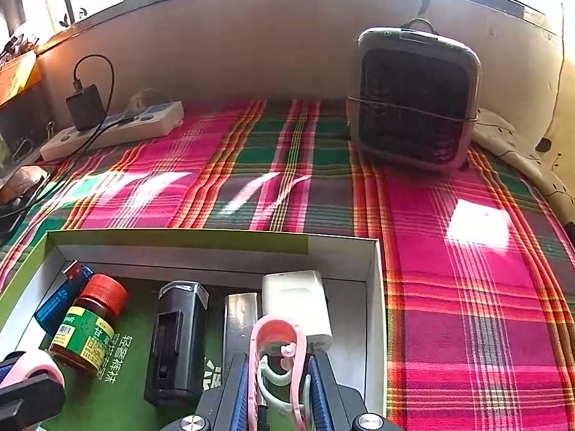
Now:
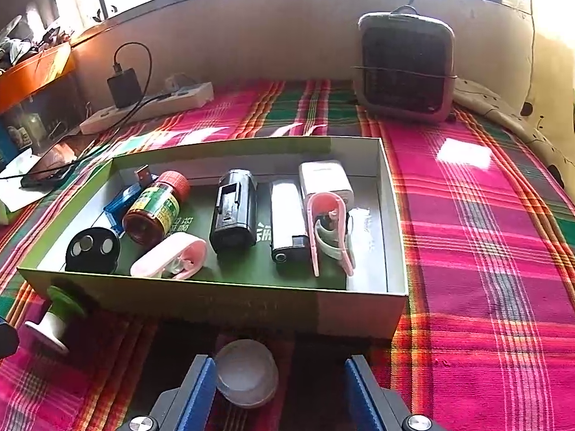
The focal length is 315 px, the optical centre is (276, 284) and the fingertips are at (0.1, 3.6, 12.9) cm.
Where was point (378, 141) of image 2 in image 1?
[372, 235]
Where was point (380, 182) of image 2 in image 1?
[370, 296]
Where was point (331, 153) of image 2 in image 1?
[308, 257]
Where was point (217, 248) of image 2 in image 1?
[155, 404]
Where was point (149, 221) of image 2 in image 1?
[73, 361]
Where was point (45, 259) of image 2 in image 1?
out of view
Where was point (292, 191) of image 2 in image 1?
[252, 317]
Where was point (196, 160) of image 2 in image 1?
[140, 247]
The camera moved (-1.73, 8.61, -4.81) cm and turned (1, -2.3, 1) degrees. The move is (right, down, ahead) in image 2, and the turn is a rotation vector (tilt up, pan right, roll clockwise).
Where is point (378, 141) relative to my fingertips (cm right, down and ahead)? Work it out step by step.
In image 1: (372, 235)
Lens distortion: too large to triangulate
Estimated depth ≈ 20.5 cm
Right of the camera ≈ 7.5 cm
Down from the camera ≈ -10.5 cm
Offset = (right, down, depth) − fingertips = (7.5, -10.5, 20.5) − (0.1, 3.6, 12.9) = (7.4, -14.1, 7.6) cm
Between the fingers? no
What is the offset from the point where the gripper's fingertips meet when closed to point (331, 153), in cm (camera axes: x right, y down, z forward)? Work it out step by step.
In image 1: (308, 257)
Lens distortion: too large to triangulate
Estimated depth ≈ 22.2 cm
Right of the camera ≈ 4.2 cm
Down from the camera ≈ -10.0 cm
Offset = (right, down, depth) − fingertips = (4.2, -10.0, 22.2) − (0.1, 3.6, 12.9) = (4.1, -13.6, 9.3) cm
Between the fingers? no
